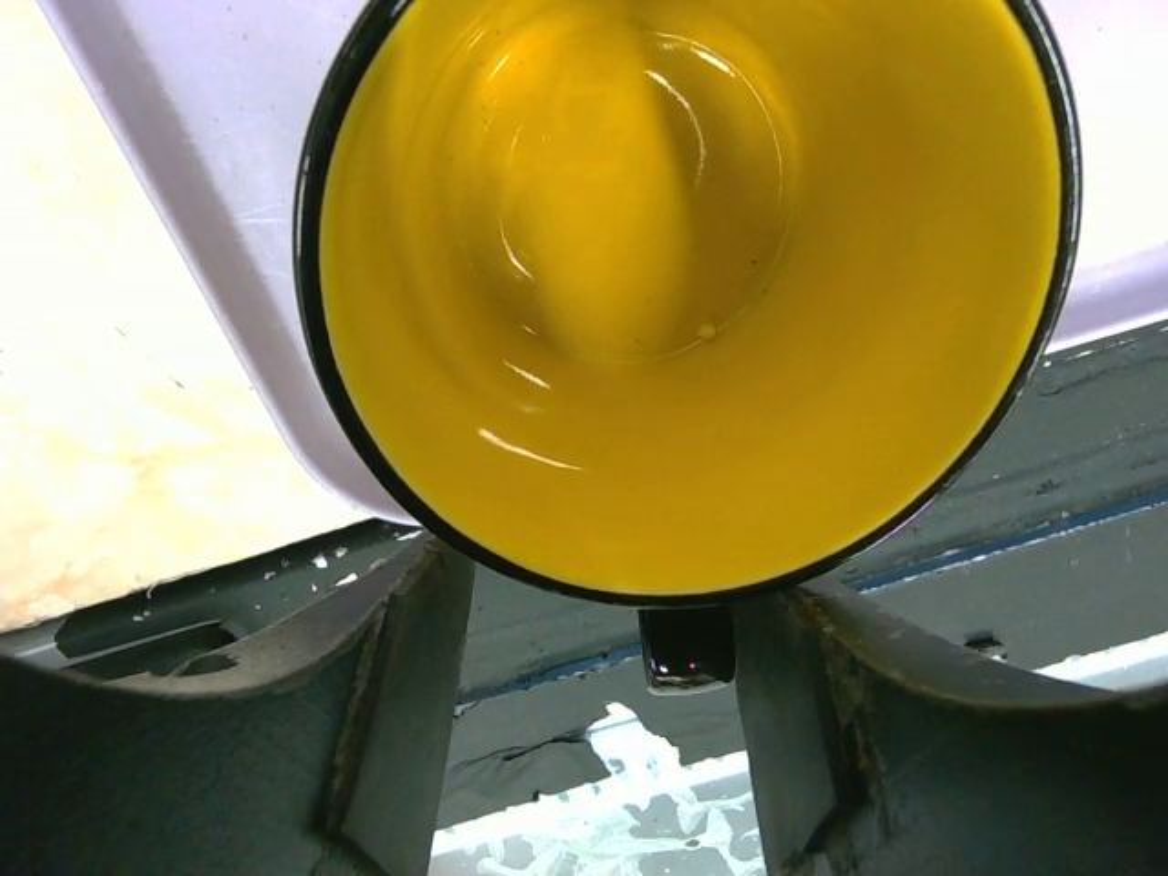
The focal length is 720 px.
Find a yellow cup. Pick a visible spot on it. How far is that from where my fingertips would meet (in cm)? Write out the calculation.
Where the fingertips would meet: pixel (597, 531), depth ≈ 14.9 cm
Yellow cup: pixel (679, 287), depth ≈ 15.7 cm
Forward = object depth - fingertip depth = 15.7 - 14.9 = 0.8 cm
Right of the fingertips ≈ 1.8 cm
Down from the fingertips ≈ -5.3 cm
Distance = √(forward² + right² + down²) = √(0.8² + 1.8² + (-5.3)²) = 5.7 cm
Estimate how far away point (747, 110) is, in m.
0.142
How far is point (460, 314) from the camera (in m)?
0.131
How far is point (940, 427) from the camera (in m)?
0.099
